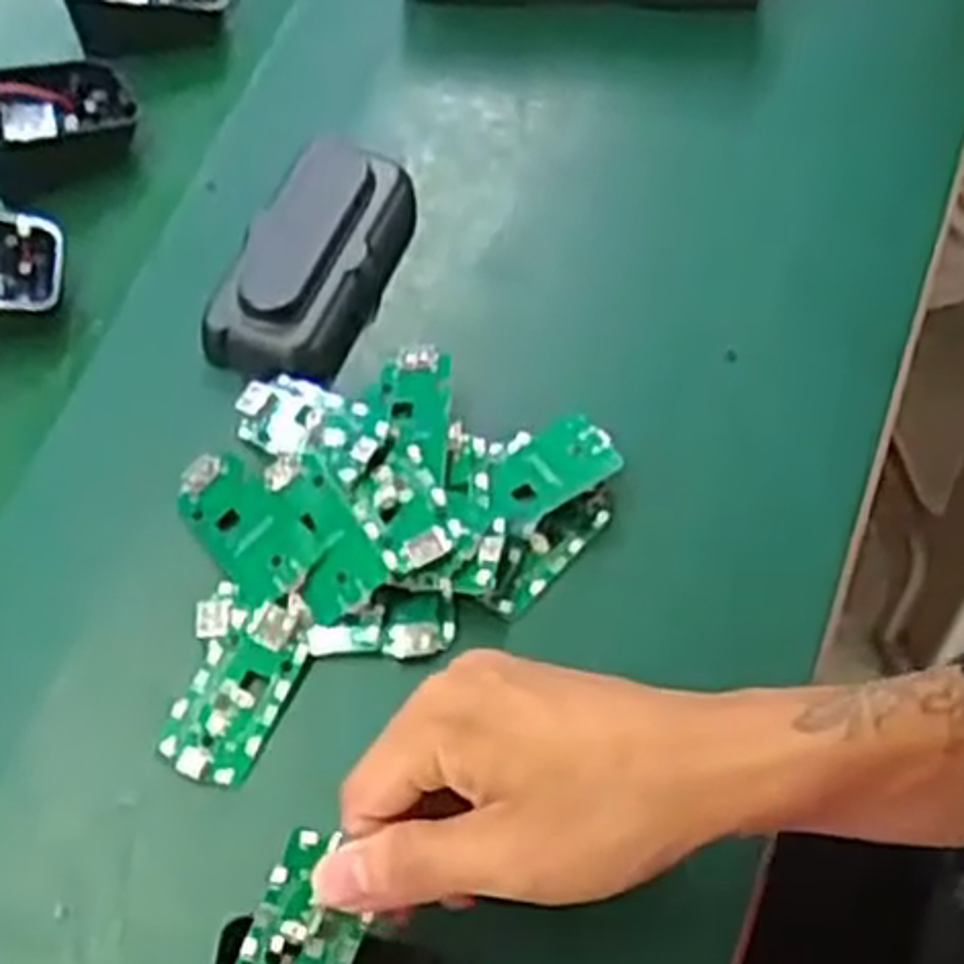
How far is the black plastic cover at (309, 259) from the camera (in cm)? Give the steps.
Endpoints: (374, 152), (249, 379)
True size ~ 10.0 cm
Size in pixels = sqrt((374 - 249)**2 + (379 - 152)**2) = 259 px
Focal length ~ 1400 px
Depth = focal length * true size / size in pixels = 1400 * 10.0 / 259 = 54.1 cm
